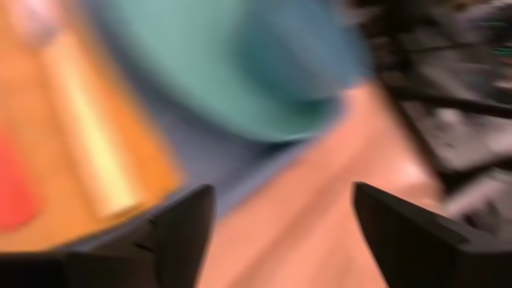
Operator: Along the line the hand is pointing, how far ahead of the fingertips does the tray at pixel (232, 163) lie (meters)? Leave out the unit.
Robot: 0.087
